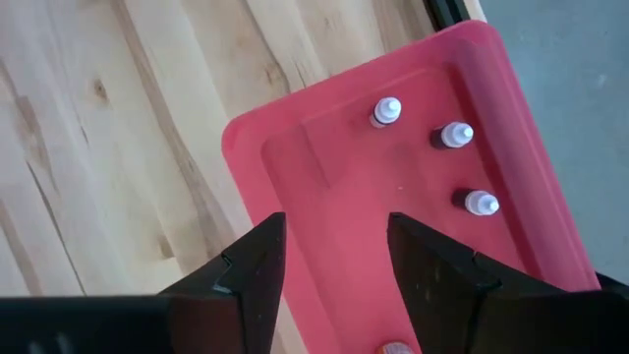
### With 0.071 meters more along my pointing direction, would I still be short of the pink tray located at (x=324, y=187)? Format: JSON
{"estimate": true}

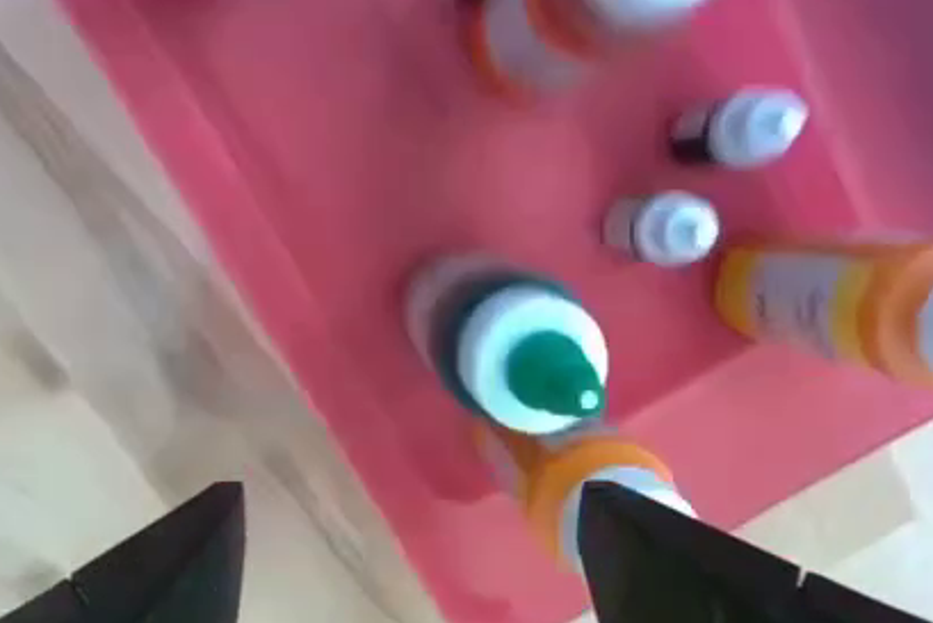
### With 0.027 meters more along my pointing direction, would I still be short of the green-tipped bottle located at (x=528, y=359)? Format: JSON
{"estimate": true}

